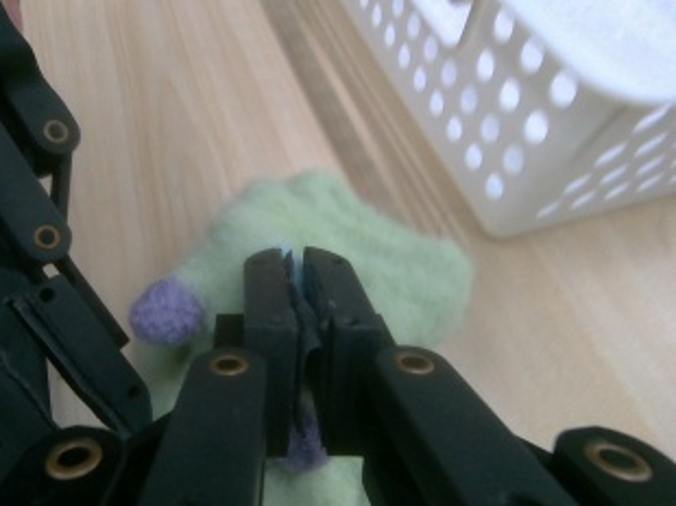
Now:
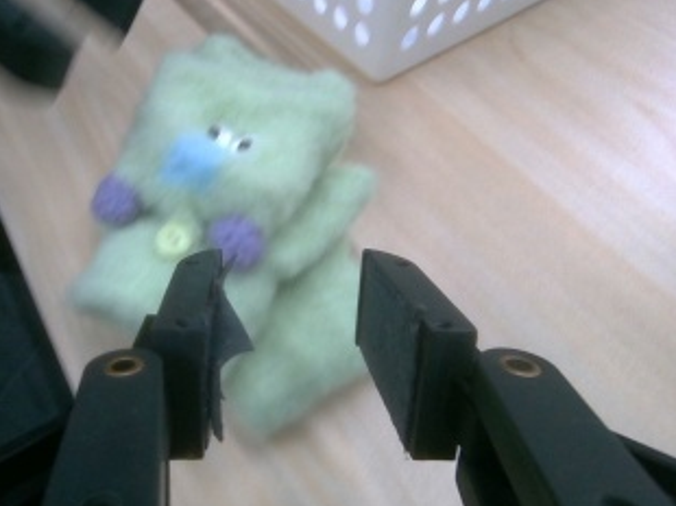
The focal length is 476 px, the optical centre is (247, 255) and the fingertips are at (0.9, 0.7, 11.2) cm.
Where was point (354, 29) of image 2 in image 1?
[487, 176]
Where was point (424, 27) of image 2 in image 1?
[569, 200]
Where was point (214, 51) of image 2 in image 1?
[310, 190]
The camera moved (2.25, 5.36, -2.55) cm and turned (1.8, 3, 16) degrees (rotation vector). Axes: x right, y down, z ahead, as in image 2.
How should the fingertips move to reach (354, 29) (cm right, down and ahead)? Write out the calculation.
Same point in image 1: (487, 176)
Lens distortion: small
Without the rotation = (487, 176) rotated by (-1.8, -3, -16) degrees = (428, 135)
Shift in y = 135 - 29 = 106 px
Pixels from centre = 135 - 255 = -120 px
Depth = (focal length · move down - pixels from centre · move ahead) / shift = (476 · 5.36 - (-120) · (-2.55)) / 106 = (2551.36 - 306) / 106 = 2245.36 / 106 = 21.2 cm
Right of the camera = (x - centre x) · depth / focal length = (354 - 247) · 21.2 / 476 = 4.8 cm
Down from the camera = (y - centre y) · depth / focal length = (29 - 255) · 21.2 / 476 = -10.1 cm
Offset = (right, down, depth) - fingertips = (4.8, -10.1, 21.2) - (0.9, 0.7, 11.2) = (3.9, -10.8, 10.0) cm
If I closed now, would that point be between the fingertips? no
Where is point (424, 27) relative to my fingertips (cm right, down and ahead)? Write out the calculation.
Same point in image 1: (569, 200)
Lens distortion: small
Without the rotation = (569, 200) rotated by (-1.8, -3, -16) degrees = (508, 137)
Shift in y = 137 - 27 = 110 px
Pixels from centre = 137 - 255 = -118 px
Depth = (focal length · move down - pixels from centre · move ahead) / shift = (476 · 5.36 - (-118) · (-2.55)) / 110 = (2551.36 - 300.9) / 110 = 2250.46 / 110 = 20.5 cm
Right of the camera = (x - centre x) · depth / focal length = (424 - 247) · 20.5 / 476 = 7.6 cm
Down from the camera = (y - centre y) · depth / focal length = (27 - 255) · 20.5 / 476 = -9.8 cm
Offset = (right, down, depth) - fingertips = (7.6, -9.8, 20.5) - (0.9, 0.7, 11.2) = (6.7, -10.5, 9.3) cm
If I closed now, would that point be between the fingertips? no
